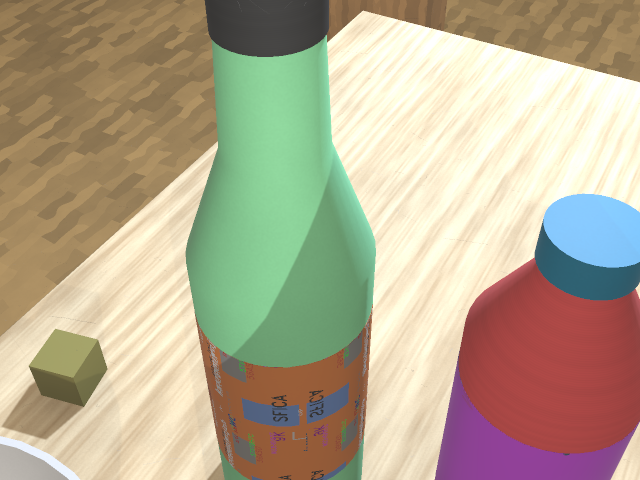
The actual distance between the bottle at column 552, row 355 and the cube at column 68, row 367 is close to 0.22 m.
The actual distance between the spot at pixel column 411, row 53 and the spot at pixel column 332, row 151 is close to 0.41 m.
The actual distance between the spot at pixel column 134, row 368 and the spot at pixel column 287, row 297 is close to 0.19 m.
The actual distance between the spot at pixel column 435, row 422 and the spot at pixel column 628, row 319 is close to 0.15 m.
